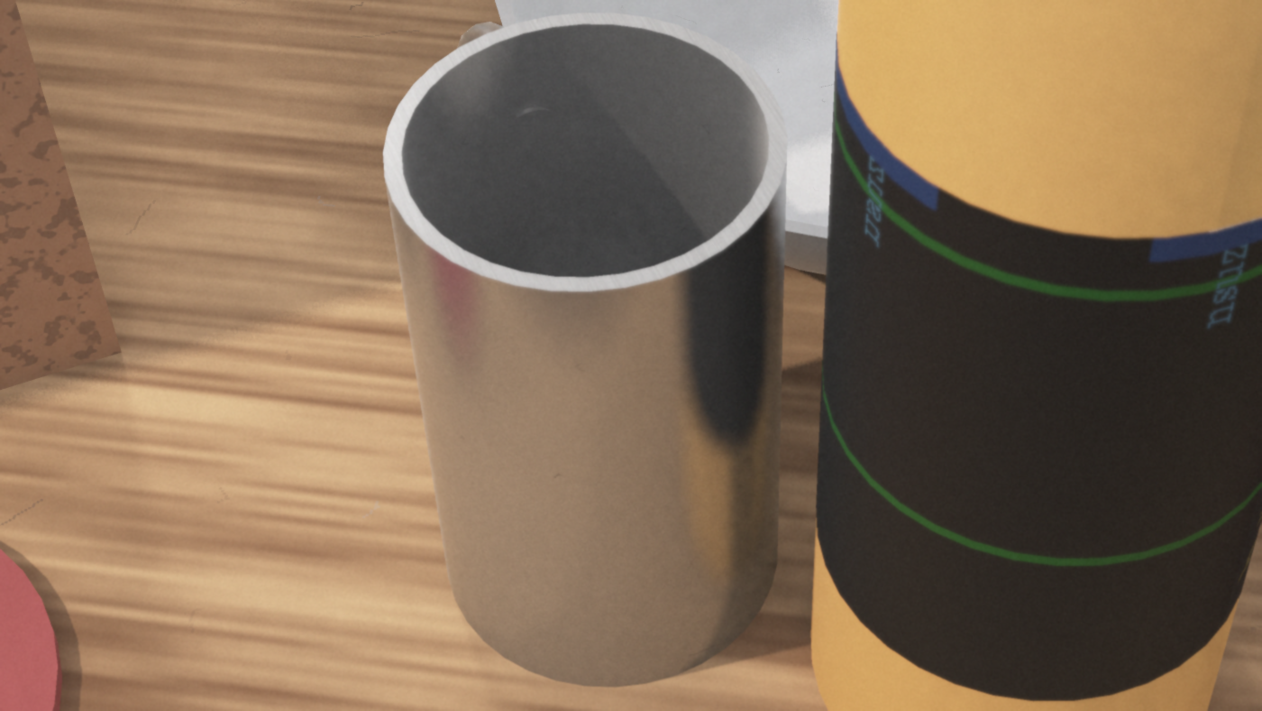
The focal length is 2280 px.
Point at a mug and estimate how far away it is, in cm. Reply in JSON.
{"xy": [606, 381], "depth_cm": 36.7}
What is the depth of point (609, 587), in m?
0.409
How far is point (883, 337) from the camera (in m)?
0.337
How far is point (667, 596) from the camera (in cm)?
41.4
